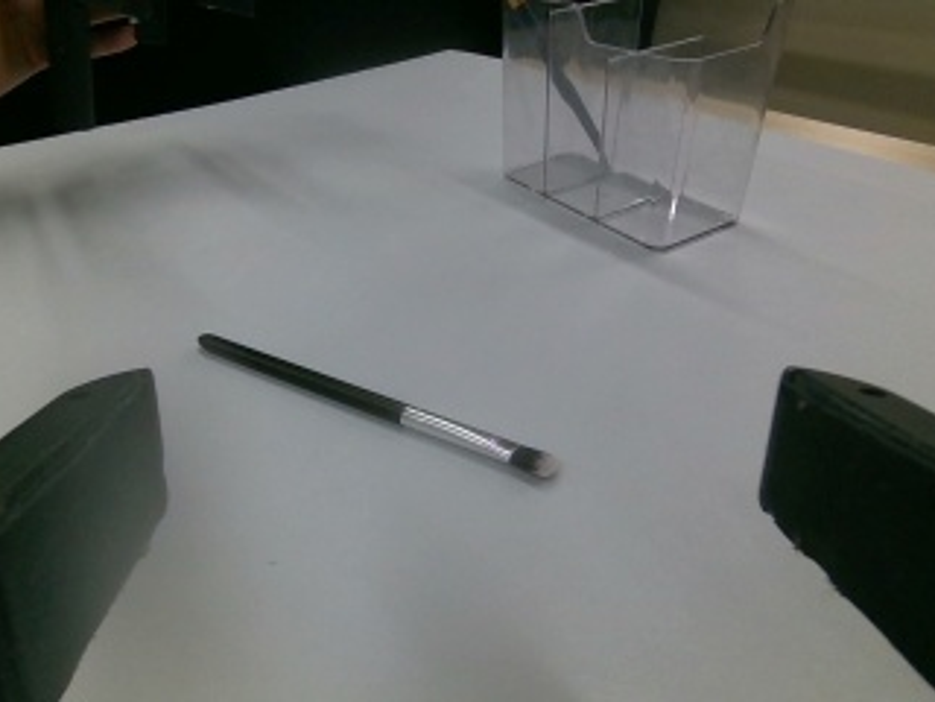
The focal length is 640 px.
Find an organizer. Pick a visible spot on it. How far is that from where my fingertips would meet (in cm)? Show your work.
Where the fingertips would meet: pixel (455, 387), depth ≈ 11.2 cm
Organizer: pixel (635, 95), depth ≈ 27.0 cm
Forward = object depth - fingertip depth = 27.0 - 11.2 = 15.8 cm
Right of the fingertips ≈ 9.0 cm
Down from the fingertips ≈ -11.5 cm
Distance = √(forward² + right² + down²) = √(15.8² + 9.0² + (-11.5)²) = 21.5 cm
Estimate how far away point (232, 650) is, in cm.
15.7
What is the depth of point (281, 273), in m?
0.311
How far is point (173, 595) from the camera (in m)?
0.172
